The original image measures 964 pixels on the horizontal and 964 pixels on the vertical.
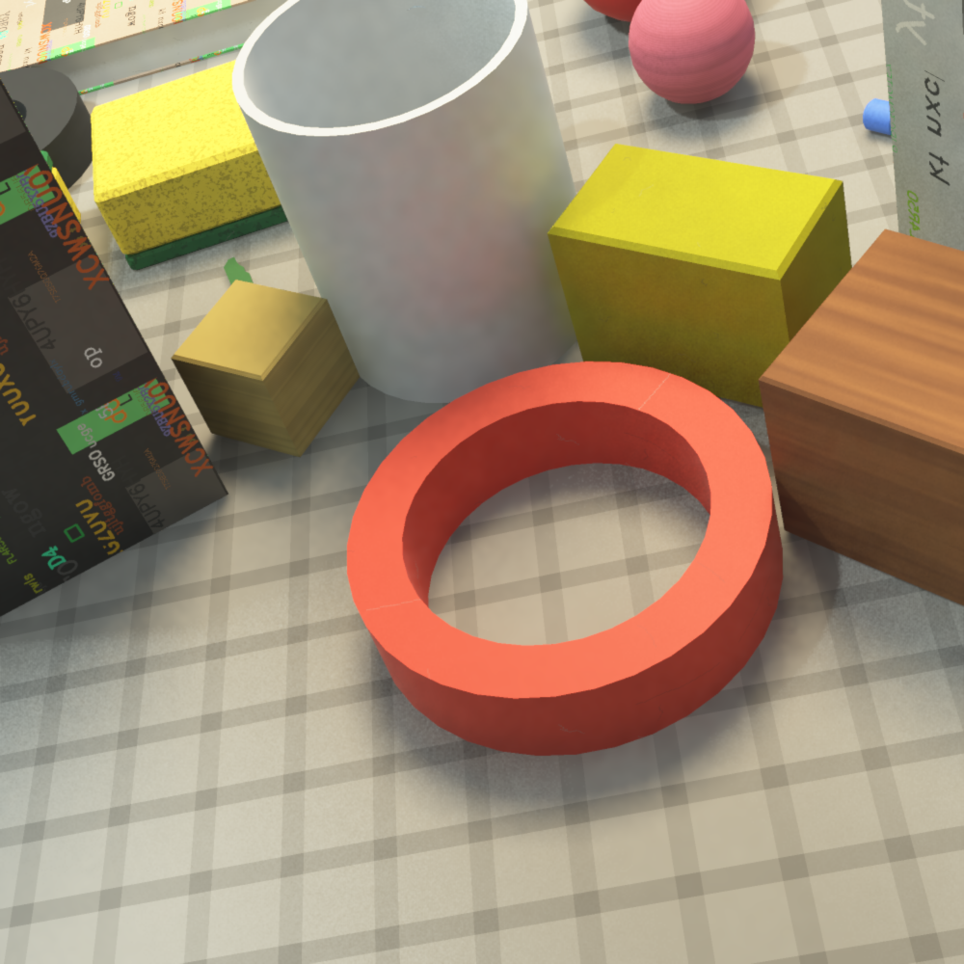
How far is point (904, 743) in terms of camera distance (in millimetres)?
353

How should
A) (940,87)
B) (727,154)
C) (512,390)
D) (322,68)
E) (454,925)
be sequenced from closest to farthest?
(454,925)
(940,87)
(512,390)
(322,68)
(727,154)

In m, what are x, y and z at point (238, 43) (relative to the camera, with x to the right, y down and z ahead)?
(-0.093, -0.167, 0.617)

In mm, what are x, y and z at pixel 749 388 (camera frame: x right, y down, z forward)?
(70, -25, 423)

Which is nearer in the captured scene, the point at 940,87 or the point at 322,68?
the point at 940,87

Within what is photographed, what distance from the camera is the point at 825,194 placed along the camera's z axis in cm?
40.1

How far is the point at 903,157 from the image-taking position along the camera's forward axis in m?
0.422

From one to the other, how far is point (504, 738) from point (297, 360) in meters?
0.132

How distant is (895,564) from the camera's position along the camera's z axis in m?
0.378

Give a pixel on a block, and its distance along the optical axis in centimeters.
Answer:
[698,264], 39.8 centimeters

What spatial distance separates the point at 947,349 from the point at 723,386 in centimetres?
8.6

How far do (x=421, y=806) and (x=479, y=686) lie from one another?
0.112 ft

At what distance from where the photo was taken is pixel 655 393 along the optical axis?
1.339ft

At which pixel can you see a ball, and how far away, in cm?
(691, 46), 49.5 cm

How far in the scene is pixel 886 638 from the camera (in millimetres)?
372

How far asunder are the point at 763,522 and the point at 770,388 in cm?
3.2

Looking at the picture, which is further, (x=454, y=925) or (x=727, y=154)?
(x=727, y=154)

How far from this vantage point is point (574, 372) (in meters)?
0.420

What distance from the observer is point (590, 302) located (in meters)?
0.432
